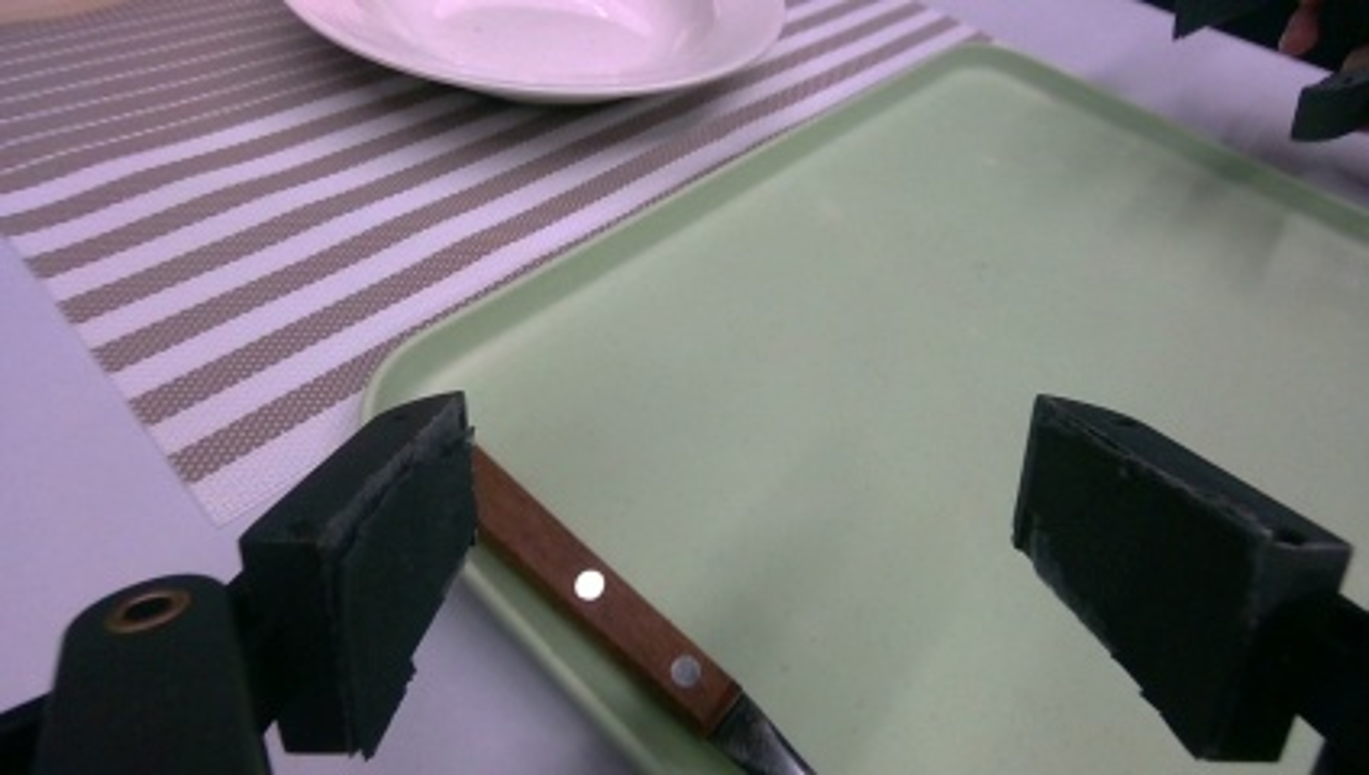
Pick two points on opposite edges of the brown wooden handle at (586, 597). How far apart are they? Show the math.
Physical span ≈ 1.3 cm
Edge pixels: (572, 614), (611, 571)
Span in the image = √((611 − 572)² + (614 − 571)²) = 58 px
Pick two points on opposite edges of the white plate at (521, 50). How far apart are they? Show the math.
Physical span ≈ 15.0 cm
Edge pixels: (356, 51), (763, 51)
Span in the image = 763 − 356 = 407 px
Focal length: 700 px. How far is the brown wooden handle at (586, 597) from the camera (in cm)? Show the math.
Distance = focal length × physical span / span in the image = 700 × 1.3 / 58 = 15.7 cm
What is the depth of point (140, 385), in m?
0.185
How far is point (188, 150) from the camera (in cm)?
24.6
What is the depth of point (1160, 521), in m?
0.073
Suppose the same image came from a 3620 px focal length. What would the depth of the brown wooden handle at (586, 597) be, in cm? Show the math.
Distance = focal length × physical span / span in the image = 3620 × 1.3 / 58 = 81.1 cm
